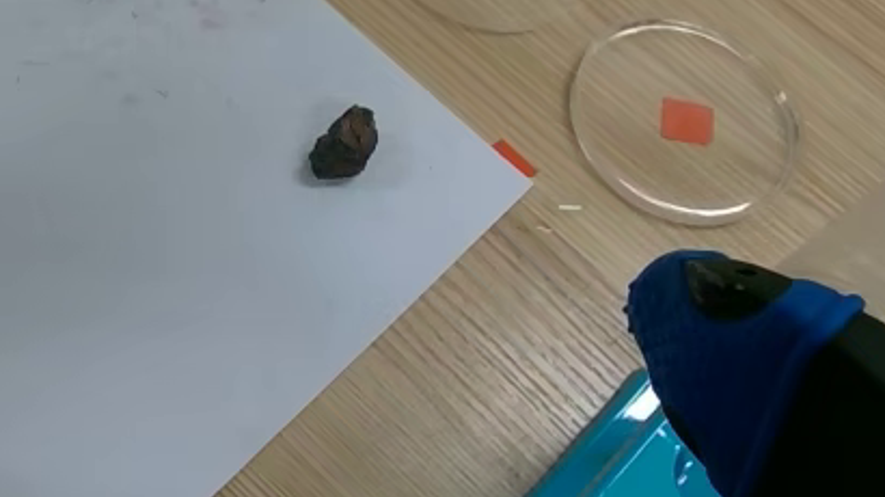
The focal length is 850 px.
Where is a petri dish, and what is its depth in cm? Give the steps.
Location: (685, 124)
Endpoints: (597, 38), (761, 202)
Size in pixels = √((761 - 597)² + (202 - 38)²) = 232 px
Physical size ≈ 9.6 cm
Distance from the camera = focal length · physical size / size in pixels = 850 · 9.6 / 232 = 35.2 cm
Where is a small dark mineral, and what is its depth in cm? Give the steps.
Location: (344, 150)
Endpoints: (317, 177), (374, 121)
Size in pixels = √((374 - 317)² + (177 - 121)²) = 80 px
Physical size ≈ 2.9 cm
Distance from the camera = focal length · physical size / size in pixels = 850 · 2.9 / 80 = 30.8 cm
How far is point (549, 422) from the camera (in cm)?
29.5
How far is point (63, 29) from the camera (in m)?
0.327
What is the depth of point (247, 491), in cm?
27.3
